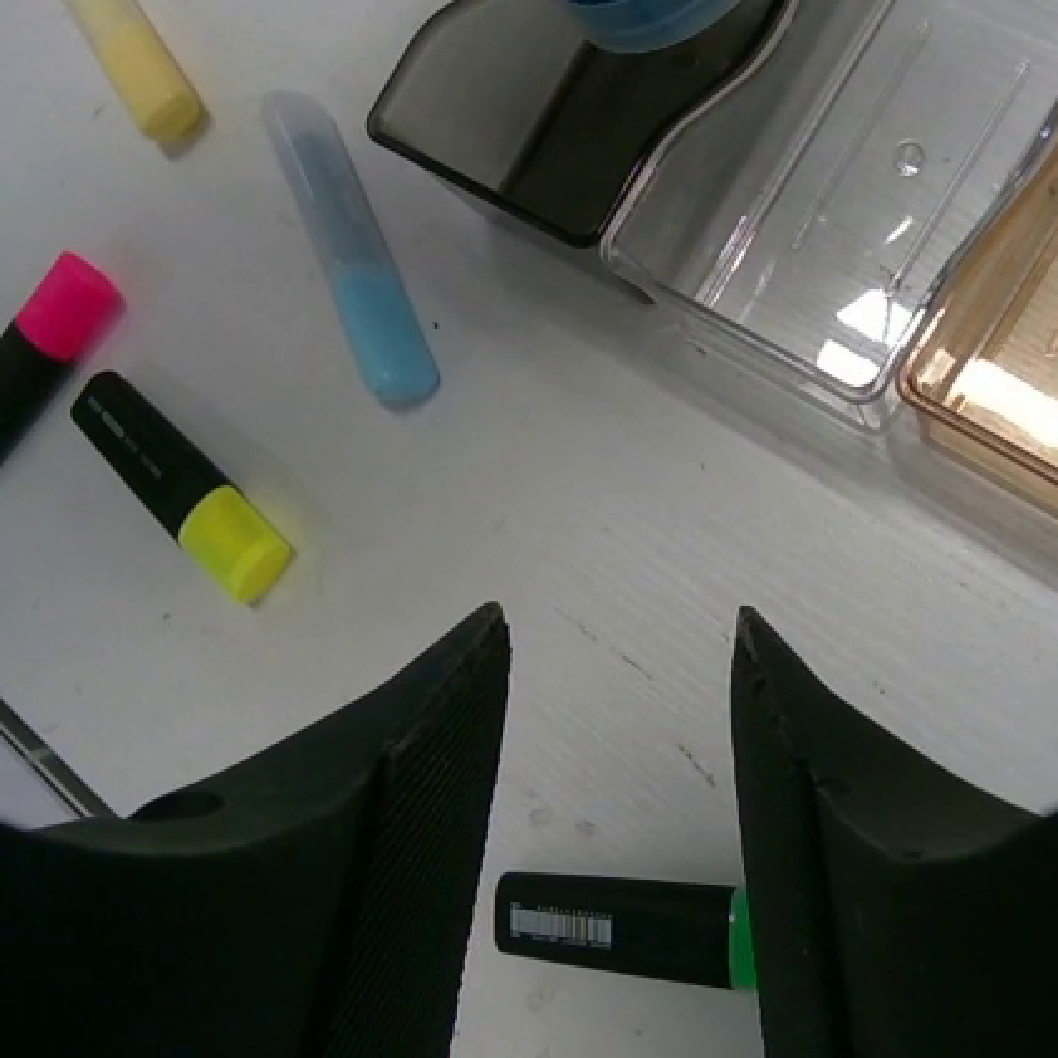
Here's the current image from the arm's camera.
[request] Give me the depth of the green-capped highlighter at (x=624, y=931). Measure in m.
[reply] 0.277
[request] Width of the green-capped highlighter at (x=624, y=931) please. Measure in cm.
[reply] 2.6
